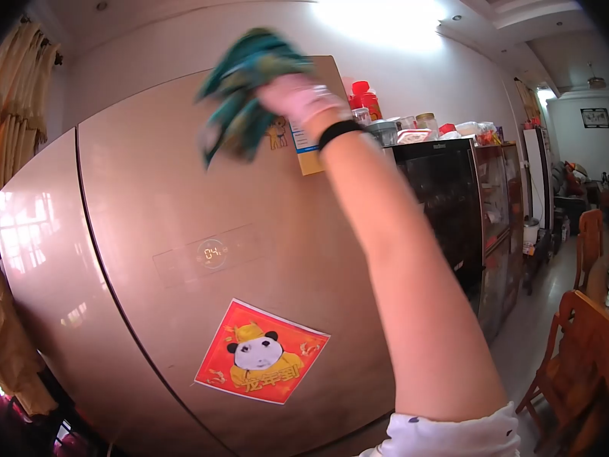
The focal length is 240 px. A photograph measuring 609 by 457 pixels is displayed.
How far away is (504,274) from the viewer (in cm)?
113.2

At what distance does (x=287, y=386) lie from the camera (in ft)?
1.35

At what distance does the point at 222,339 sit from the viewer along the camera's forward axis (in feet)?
1.19

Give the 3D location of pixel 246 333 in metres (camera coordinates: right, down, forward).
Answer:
(-0.102, 0.182, 0.372)

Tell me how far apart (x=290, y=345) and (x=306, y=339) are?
0.106ft

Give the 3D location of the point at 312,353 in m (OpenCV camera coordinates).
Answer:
(0.017, 0.248, 0.421)

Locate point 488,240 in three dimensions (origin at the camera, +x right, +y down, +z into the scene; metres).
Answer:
(0.976, 0.061, 0.962)

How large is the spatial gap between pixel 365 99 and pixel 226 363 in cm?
113.6

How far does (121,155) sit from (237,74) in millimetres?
1272

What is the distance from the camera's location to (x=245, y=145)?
0.33 metres

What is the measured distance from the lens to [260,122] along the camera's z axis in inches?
13.31

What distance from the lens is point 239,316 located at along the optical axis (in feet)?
1.20

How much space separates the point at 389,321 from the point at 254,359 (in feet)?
0.98

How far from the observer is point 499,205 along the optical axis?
1.02 meters

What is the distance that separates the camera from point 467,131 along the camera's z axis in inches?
40.20

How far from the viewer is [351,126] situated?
10.25 inches
